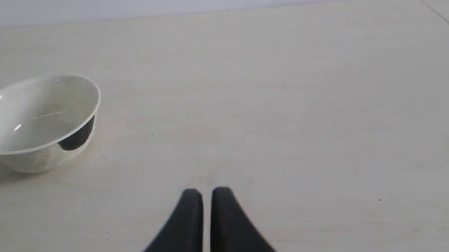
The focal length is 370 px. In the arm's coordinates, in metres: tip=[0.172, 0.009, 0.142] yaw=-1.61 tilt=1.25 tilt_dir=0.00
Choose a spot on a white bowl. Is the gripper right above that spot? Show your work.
White bowl: pixel (34, 121)
Spot straight below the gripper: below the image
Error right in the image: about -0.203 m
Error up in the image: about 0.244 m
Image right, in the arm's axes = (cos(yaw), sin(yaw)) = (cos(-1.61), sin(-1.61)) = (-0.039, -0.999)
Image up, in the arm's axes = (-sin(yaw), cos(yaw)) = (0.999, -0.039)
Move = error right * image right + error up * image up = -0.203 * (-0.039, -0.999) + 0.244 * (0.999, -0.039) = (0.252, 0.193) m
Target = tip + move = (0.172, 0.009) + (0.252, 0.193) = (0.424, 0.202) m
Distance to move = sqrt(0.252^2 + 0.193^2) = 0.317 m
Lined up (within 0.02 m)? 0.317 >= 0.02, so no
